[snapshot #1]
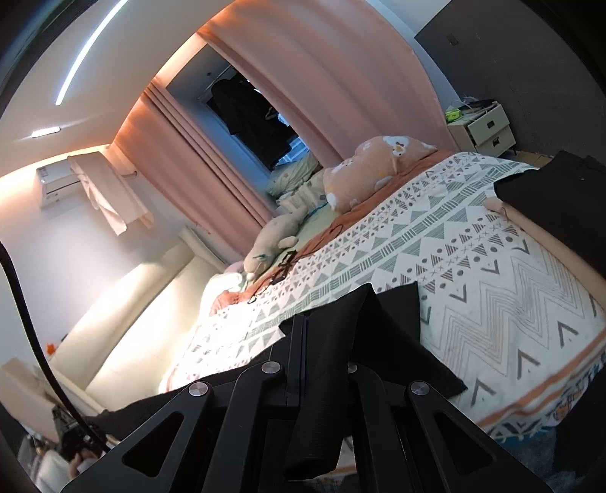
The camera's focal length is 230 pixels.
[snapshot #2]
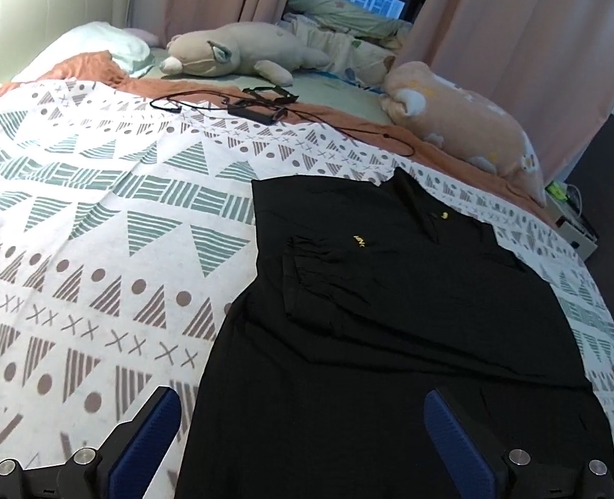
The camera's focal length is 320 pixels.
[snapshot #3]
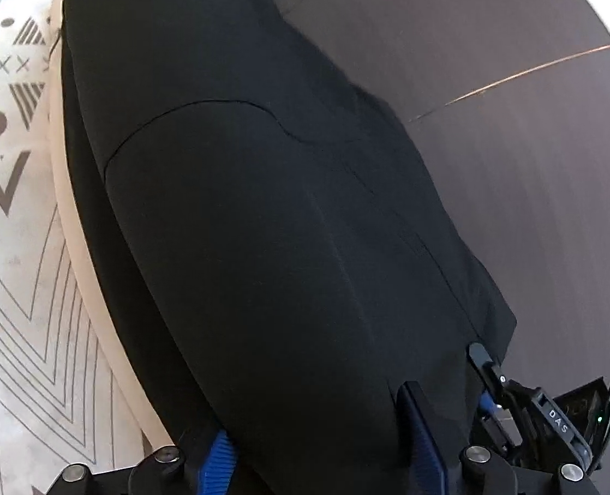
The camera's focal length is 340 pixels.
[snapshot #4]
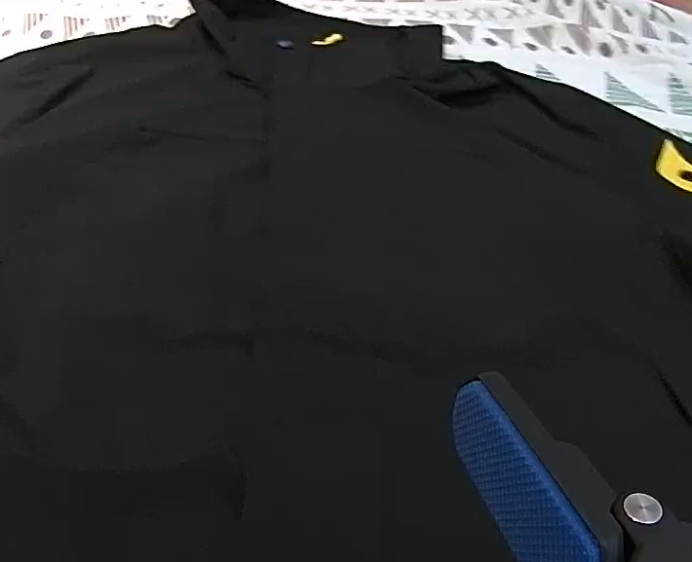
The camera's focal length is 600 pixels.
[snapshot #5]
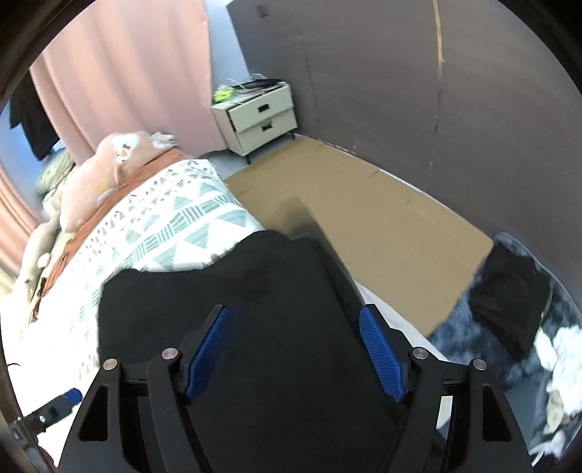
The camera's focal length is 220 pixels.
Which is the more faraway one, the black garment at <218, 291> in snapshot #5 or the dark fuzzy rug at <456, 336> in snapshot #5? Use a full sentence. Between the black garment at <218, 291> in snapshot #5 and the dark fuzzy rug at <456, 336> in snapshot #5, the one lying at greater depth is the dark fuzzy rug.
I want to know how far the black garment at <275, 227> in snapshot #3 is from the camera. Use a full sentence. The photo places the black garment at <275, 227> in snapshot #3 at a depth of 0.11 m.
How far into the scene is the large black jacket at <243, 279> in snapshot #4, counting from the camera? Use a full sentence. The large black jacket at <243, 279> in snapshot #4 appears at a camera distance of 0.29 m.
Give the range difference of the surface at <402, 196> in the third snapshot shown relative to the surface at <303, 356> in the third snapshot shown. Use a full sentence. How much farther the surface at <402, 196> in the third snapshot shown is than the surface at <303, 356> in the third snapshot shown from the camera: 0.12 m.
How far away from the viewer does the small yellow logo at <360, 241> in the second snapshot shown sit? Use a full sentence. The small yellow logo at <360, 241> in the second snapshot shown lies at roughly 0.39 m from the camera.
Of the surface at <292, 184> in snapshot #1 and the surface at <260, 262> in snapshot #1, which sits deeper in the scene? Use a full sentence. Seen from the camera, of the surface at <292, 184> in snapshot #1 and the surface at <260, 262> in snapshot #1 the further one is the surface at <292, 184> in snapshot #1.
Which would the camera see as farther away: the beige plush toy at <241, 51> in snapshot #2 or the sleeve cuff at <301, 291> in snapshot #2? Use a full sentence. Of the beige plush toy at <241, 51> in snapshot #2 and the sleeve cuff at <301, 291> in snapshot #2, the one with the larger depth is the beige plush toy.
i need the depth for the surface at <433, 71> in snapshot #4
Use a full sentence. The range from the camera to the surface at <433, 71> in snapshot #4 is 0.45 m.
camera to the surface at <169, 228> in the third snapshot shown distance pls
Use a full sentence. The range from the camera to the surface at <169, 228> in the third snapshot shown is 0.10 m.
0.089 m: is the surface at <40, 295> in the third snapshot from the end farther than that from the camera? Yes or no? yes
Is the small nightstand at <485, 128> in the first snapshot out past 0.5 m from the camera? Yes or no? yes
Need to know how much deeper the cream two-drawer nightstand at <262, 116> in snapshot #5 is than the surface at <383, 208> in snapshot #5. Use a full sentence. The depth gap between the surface at <383, 208> in snapshot #5 and the farther cream two-drawer nightstand at <262, 116> in snapshot #5 is 0.23 m.
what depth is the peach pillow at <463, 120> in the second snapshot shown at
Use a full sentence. The peach pillow at <463, 120> in the second snapshot shown appears at a camera distance of 0.85 m.
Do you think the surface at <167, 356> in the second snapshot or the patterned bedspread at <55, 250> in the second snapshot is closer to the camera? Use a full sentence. In the comparison between the surface at <167, 356> in the second snapshot and the patterned bedspread at <55, 250> in the second snapshot, the closer to the camera is the surface at <167, 356> in the second snapshot.
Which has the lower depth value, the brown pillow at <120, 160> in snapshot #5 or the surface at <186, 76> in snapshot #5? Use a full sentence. Checking the brown pillow at <120, 160> in snapshot #5 against the surface at <186, 76> in snapshot #5, the one with less depth is the brown pillow at <120, 160> in snapshot #5.
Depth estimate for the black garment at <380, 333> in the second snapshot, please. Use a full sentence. The camera is separated from the black garment at <380, 333> in the second snapshot by 0.29 m.
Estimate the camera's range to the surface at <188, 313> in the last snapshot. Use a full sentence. The surface at <188, 313> in the last snapshot sits 0.19 m from the camera.
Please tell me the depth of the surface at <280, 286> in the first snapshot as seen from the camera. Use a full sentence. The surface at <280, 286> in the first snapshot has a depth from the camera of 1.06 m.
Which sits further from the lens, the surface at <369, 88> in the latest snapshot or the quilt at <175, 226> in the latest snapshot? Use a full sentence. Out of the quilt at <175, 226> in the latest snapshot and the surface at <369, 88> in the latest snapshot, the one further from the camera is the surface at <369, 88> in the latest snapshot.
